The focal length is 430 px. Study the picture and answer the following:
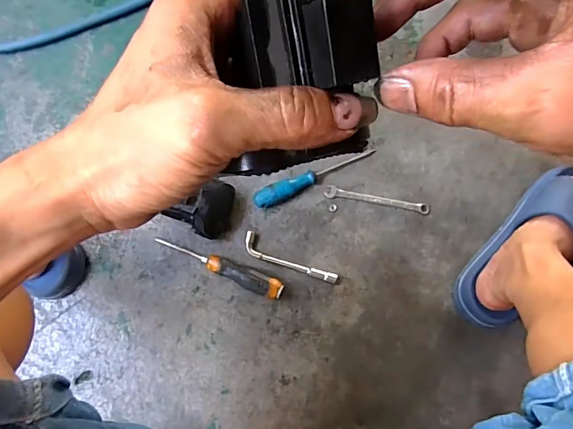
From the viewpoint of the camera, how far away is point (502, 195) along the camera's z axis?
0.66 m

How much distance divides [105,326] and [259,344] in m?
0.22

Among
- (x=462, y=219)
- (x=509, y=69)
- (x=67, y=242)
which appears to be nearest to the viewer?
(x=509, y=69)

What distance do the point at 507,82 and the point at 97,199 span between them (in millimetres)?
152

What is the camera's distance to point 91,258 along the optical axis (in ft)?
2.04

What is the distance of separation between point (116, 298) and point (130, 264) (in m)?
0.05

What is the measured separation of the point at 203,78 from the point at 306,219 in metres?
0.49

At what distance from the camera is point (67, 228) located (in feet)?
0.57

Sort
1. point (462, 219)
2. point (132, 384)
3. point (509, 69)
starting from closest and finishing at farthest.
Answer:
point (509, 69) < point (132, 384) < point (462, 219)

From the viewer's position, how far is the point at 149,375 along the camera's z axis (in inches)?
23.22

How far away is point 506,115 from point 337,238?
0.50 meters

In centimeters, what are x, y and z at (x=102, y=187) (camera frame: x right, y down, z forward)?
(-7.0, -1.0, 16.5)

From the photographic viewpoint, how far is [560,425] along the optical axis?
25.3cm

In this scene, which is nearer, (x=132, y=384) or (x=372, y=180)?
(x=132, y=384)

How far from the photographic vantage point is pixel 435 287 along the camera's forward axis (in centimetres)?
63.3

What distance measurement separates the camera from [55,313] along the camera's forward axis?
0.60 m

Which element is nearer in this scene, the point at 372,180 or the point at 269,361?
the point at 269,361

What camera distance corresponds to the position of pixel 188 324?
607mm

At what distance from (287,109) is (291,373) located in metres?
0.51

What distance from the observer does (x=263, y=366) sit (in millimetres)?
595

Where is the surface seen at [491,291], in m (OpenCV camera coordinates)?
(0.270, 0.102, 0.572)

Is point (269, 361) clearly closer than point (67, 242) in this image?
No

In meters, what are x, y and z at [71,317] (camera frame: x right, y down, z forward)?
(-0.303, 0.146, 0.604)
